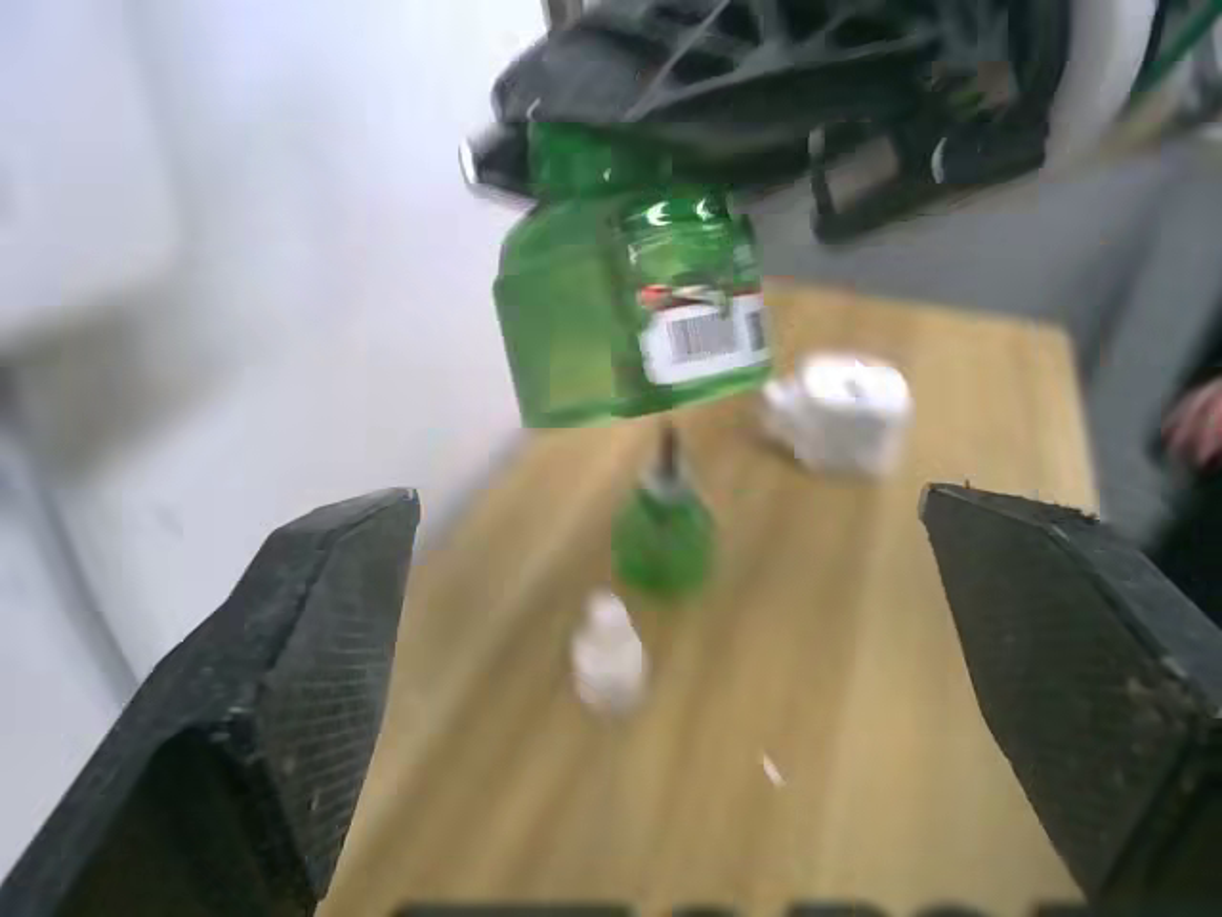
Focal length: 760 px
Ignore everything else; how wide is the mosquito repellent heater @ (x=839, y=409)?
roughly 7.4 centimetres
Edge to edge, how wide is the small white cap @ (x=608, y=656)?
That'd be about 2.7 centimetres.
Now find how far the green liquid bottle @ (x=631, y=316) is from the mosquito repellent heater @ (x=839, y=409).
Around 29.7 centimetres, point to point.
